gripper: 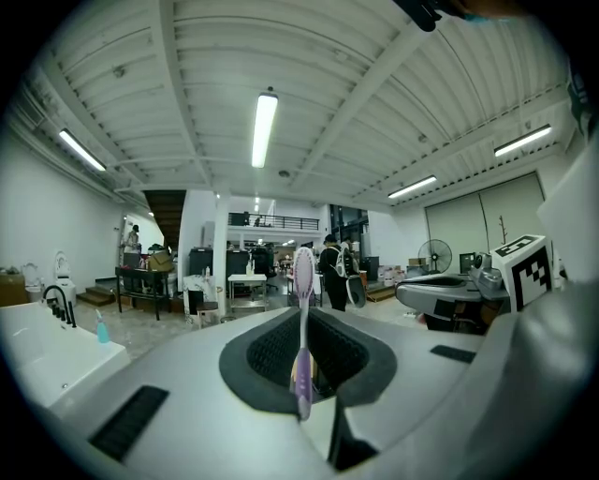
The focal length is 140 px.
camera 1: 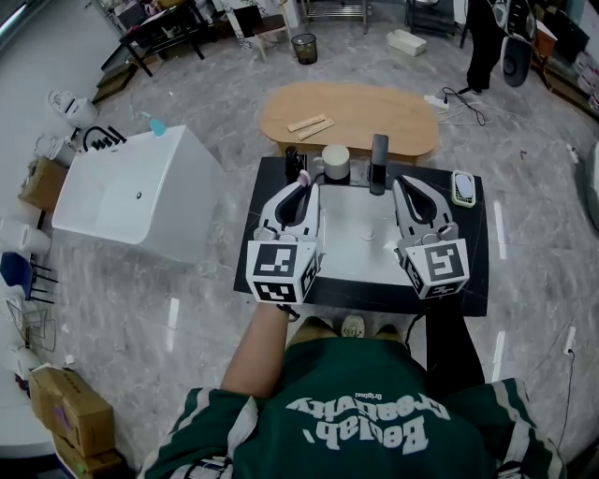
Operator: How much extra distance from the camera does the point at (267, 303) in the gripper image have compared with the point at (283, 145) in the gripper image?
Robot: about 0.91 m
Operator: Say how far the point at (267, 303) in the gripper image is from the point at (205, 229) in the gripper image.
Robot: about 2.76 m
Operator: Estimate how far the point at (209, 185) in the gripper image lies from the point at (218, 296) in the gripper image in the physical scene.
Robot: about 2.24 m
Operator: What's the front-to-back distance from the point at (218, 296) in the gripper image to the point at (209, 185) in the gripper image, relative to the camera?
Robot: about 0.61 m
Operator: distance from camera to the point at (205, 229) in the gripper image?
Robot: about 3.64 m
